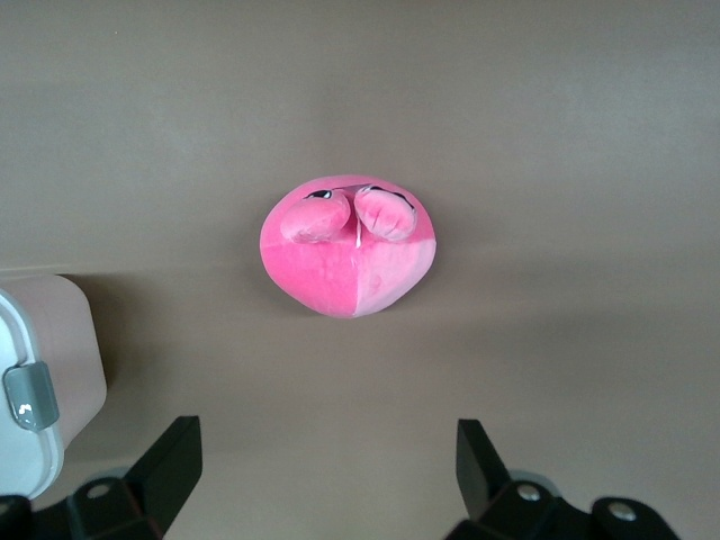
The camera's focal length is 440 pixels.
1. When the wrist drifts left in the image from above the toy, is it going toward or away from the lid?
Toward.
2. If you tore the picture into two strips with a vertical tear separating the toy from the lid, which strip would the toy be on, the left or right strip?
Right.
